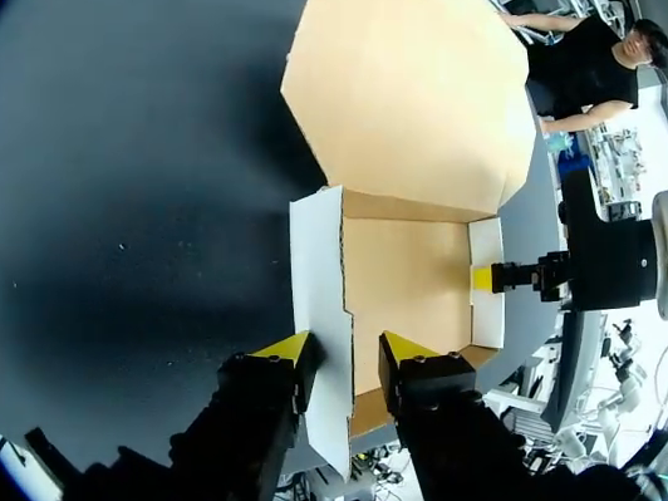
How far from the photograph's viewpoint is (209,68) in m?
0.143

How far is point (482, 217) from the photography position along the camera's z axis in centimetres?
23.6

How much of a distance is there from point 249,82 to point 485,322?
0.306m

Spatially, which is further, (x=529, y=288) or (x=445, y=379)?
(x=529, y=288)

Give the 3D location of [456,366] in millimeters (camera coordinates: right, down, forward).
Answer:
(39, 39, 75)

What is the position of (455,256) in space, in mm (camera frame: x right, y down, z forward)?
(119, 7, 243)

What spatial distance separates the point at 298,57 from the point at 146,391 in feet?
0.699

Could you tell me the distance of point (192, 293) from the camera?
140 millimetres

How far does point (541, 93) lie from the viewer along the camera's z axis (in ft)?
2.328

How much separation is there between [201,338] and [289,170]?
0.123 metres

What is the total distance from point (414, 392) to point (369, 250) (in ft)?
0.436

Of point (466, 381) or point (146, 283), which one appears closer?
point (466, 381)

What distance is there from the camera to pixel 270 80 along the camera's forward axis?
0.165 metres

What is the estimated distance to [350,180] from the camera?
0.149 meters

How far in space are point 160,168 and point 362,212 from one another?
138mm

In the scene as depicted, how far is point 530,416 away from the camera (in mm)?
1091

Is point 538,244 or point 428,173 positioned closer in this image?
point 428,173

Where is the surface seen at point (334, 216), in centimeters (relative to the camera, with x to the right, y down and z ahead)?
(0.0, -1.3, 10.3)

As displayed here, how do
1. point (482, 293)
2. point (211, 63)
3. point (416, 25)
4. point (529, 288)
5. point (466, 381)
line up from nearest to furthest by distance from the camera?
point (466, 381) < point (416, 25) < point (211, 63) < point (482, 293) < point (529, 288)

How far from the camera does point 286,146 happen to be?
171mm

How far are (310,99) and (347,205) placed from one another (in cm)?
6.9

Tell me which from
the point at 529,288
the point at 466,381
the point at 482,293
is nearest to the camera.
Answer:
the point at 466,381

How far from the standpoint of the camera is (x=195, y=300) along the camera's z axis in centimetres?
14.1
